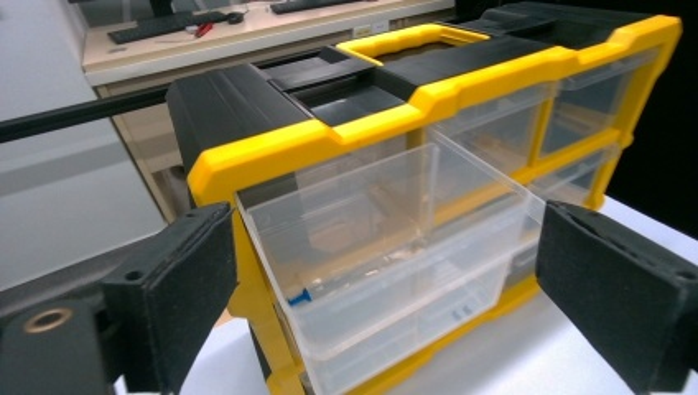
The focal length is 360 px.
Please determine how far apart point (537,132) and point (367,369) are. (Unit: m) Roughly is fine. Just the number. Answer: 0.22
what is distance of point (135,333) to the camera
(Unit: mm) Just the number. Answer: 61
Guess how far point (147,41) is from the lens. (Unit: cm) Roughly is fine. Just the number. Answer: 125
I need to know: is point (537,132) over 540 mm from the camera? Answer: No
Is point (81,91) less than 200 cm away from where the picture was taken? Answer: Yes
